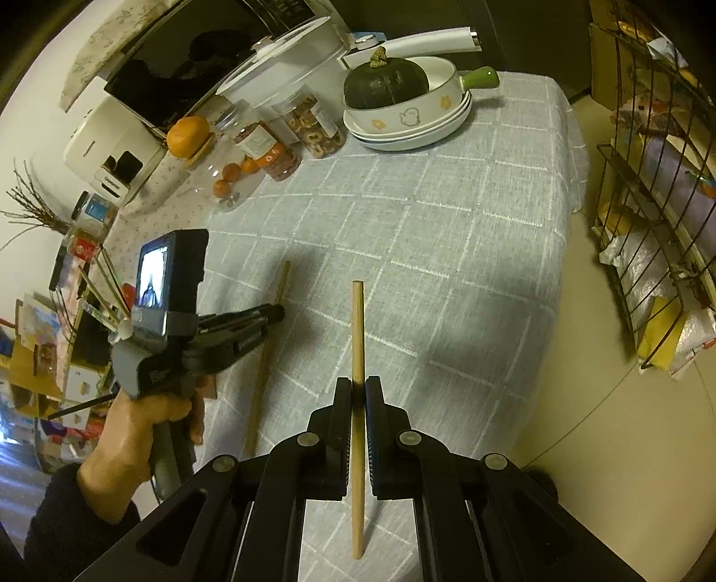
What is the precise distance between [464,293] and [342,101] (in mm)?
355

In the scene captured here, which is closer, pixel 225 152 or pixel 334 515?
pixel 334 515

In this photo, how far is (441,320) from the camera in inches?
8.53

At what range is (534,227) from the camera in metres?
0.198

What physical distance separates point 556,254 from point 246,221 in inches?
16.41

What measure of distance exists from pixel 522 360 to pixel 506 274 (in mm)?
71

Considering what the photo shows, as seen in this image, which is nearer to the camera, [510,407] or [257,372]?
[510,407]

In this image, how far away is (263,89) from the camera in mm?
277

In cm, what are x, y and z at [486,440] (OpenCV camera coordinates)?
(9.3, 9.2, 17.2)

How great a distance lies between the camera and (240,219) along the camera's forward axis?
0.409 meters

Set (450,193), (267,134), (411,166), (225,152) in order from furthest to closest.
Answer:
(225,152) > (267,134) > (411,166) > (450,193)

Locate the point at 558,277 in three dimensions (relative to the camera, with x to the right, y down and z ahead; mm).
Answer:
(162, -30, 181)

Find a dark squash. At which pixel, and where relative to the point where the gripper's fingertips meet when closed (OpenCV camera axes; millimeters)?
(385,85), offset (26, -279, 88)

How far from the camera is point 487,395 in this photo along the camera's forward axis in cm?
18.2

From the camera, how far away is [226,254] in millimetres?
394

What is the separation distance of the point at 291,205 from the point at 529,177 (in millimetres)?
300

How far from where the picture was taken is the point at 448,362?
0.668 feet

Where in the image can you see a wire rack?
[649, 202]

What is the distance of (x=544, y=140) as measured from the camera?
0.686ft
